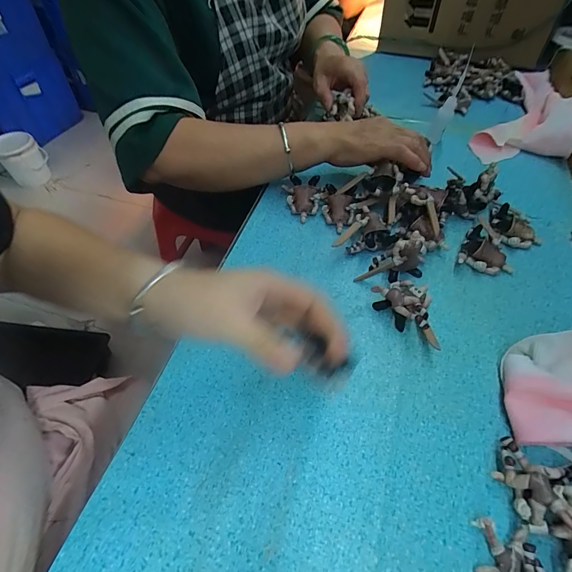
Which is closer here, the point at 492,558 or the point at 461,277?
the point at 492,558

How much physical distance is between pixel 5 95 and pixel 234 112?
1.40m

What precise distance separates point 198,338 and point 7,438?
0.16m

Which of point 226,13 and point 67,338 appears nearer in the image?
point 226,13

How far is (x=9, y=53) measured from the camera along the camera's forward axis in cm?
135.4

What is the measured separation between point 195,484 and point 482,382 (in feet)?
0.85

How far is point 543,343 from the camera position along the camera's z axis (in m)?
0.30

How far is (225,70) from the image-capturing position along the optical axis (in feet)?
1.61

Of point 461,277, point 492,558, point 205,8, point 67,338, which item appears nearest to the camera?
point 492,558

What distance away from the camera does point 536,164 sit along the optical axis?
49.9cm

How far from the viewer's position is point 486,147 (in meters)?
0.53

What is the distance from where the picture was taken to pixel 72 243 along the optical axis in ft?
0.98

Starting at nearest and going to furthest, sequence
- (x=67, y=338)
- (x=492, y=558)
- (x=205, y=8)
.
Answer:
(x=492, y=558), (x=205, y=8), (x=67, y=338)

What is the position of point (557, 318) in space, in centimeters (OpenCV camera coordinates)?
(27.6, 3.3, 35.2)

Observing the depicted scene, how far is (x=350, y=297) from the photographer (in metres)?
0.37

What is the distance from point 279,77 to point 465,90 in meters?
0.32

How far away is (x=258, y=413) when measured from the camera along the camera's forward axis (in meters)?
0.30

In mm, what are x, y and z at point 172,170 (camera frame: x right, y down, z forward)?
(-143, -145, 438)

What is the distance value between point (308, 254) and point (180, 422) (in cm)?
22.5

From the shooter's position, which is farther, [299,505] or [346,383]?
[346,383]

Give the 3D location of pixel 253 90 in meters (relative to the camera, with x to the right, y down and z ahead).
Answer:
(-0.051, -0.304, 0.539)

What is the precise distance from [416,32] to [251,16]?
0.36 metres

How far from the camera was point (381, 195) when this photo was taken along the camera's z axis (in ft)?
1.36
